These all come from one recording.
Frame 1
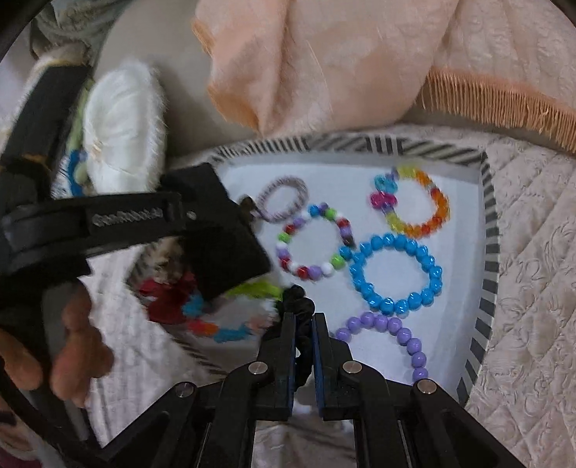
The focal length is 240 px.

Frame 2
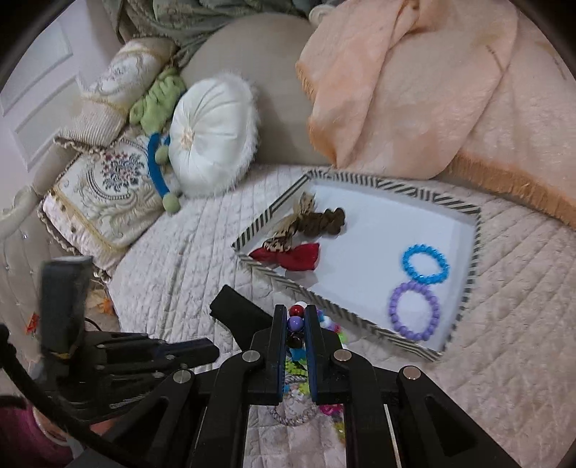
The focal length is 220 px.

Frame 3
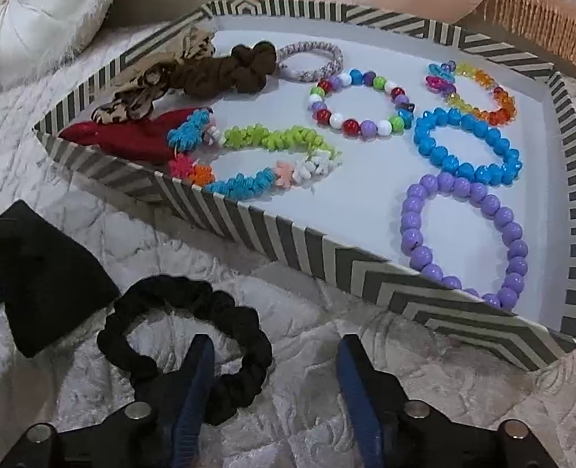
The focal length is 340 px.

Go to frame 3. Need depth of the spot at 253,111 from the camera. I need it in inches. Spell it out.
eight inches

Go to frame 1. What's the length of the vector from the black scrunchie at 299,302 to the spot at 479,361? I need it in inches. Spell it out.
four inches

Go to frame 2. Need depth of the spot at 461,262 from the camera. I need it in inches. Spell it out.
nine inches

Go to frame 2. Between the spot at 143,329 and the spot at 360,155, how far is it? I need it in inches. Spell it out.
twenty-two inches

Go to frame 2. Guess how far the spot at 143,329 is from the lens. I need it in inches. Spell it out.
thirteen inches

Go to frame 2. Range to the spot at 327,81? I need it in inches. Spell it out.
fourteen inches

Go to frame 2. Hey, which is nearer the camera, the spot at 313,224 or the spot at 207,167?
the spot at 313,224

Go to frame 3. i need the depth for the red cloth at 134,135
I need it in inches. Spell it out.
six inches

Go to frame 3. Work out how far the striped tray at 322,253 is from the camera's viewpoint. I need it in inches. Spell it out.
five inches

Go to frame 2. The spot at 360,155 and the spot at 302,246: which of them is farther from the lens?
the spot at 360,155

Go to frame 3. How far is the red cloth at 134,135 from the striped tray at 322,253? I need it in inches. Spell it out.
five inches

